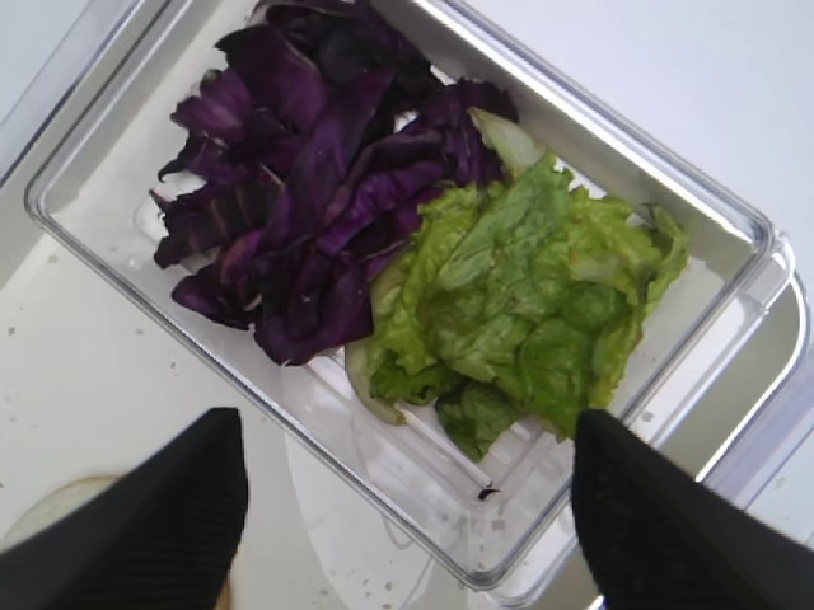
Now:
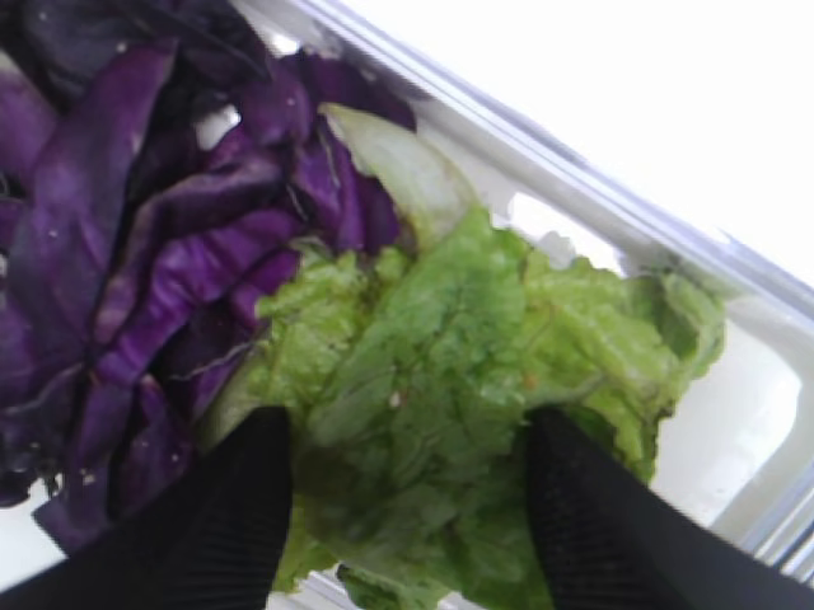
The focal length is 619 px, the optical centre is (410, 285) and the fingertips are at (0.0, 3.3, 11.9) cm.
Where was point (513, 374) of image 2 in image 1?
[563, 245]
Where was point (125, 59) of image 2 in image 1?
[366, 75]
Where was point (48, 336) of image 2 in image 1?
[300, 214]
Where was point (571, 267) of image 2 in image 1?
[601, 199]
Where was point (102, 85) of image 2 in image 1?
[354, 84]
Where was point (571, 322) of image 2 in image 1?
[600, 229]
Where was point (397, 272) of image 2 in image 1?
[499, 192]
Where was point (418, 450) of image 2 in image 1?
[503, 294]
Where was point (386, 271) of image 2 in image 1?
[493, 192]
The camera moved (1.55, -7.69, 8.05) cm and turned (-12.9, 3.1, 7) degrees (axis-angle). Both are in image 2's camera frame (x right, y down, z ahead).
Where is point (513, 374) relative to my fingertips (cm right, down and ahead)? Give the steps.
Match in image 1: (563, 245)
Lens distortion: small
With the camera's turn undone = (563, 245) rotated by (12.9, -3.1, -7) degrees = (519, 85)
Parallax in y = 85 - 374 = -289 px
Pixels from centre = 85 - 285 = -200 px
Depth = (focal length * move down - pixels from centre * move ahead) / parallax = (619 * (-7.69) - (-200) * 8.05) / (-289) = (-4760.11 - (-1610)) / (-289) = -3150.11 / (-289) = 10.9 cm
Right of the camera = (x - centre x) * depth / focal length = (513 - 410) * 10.9 / 619 = 1.8 cm
Down from the camera = (y - centre y) * depth / focal length = (374 - 285) * 10.9 / 619 = 1.6 cm
From the fingertips = (right, down, depth) - fingertips = (1.8, 1.6, 10.9) - (0.0, 3.3, 11.9) = (1.8, -1.7, -1.0) cm
If I closed now, would that point be between the fingertips? no
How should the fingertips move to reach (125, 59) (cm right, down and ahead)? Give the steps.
Match in image 1: (366, 75)
Lens distortion: small
With the camera's turn undone = (366, 75) rotated by (12.9, -3.1, -7) degrees = (288, -88)
Parallax in x = 288 - 125 = 163 px
Pixels from centre = 288 - 410 = -122 px
Depth = (focal length * move right - pixels from centre * move ahead) / parallax = (619 * 1.55 - (-122) * 8.05) / 163 = (959.45 - (-982.1)) / 163 = 1941.55 / 163 = 11.9 cm
Right of the camera = (x - centre x) * depth / focal length = (125 - 410) * 11.9 / 619 = -5.5 cm
Down from the camera = (y - centre y) * depth / focal length = (59 - 285) * 11.9 / 619 = -4.3 cm
From the fingertips = (right, down, depth) - fingertips = (-5.5, -4.3, 11.9) - (0.0, 3.3, 11.9) = (-5.5, -7.6, 0.0) cm
If I closed now, would that point be between the fingertips? no
